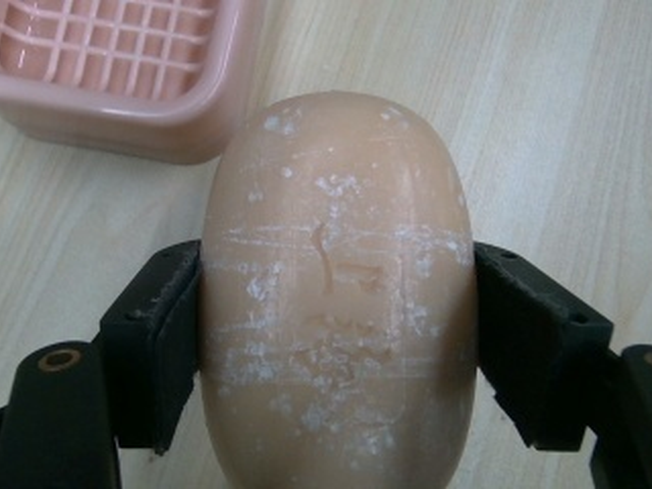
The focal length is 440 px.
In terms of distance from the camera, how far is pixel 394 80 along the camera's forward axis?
165mm

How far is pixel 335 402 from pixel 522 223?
4.73 inches

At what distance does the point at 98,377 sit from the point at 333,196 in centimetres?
4.6

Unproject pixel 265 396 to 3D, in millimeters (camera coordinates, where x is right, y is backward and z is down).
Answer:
(-10, -73, 25)

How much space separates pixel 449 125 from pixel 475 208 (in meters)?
0.03

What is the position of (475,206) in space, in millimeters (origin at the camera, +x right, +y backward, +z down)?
(54, -163, -14)

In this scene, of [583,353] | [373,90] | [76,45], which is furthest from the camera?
[373,90]

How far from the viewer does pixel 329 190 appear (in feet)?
0.26

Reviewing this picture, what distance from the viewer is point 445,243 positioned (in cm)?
8.1

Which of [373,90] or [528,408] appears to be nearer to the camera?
[528,408]

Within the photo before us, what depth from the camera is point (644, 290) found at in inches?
6.57

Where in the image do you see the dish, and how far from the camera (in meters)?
(100, 62), 0.138 meters

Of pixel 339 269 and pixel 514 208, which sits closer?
pixel 339 269

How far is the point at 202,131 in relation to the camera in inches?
5.20

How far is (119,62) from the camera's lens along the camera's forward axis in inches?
5.43

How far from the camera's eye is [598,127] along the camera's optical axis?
0.17 m

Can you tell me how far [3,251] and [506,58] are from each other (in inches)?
7.64

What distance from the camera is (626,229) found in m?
0.17
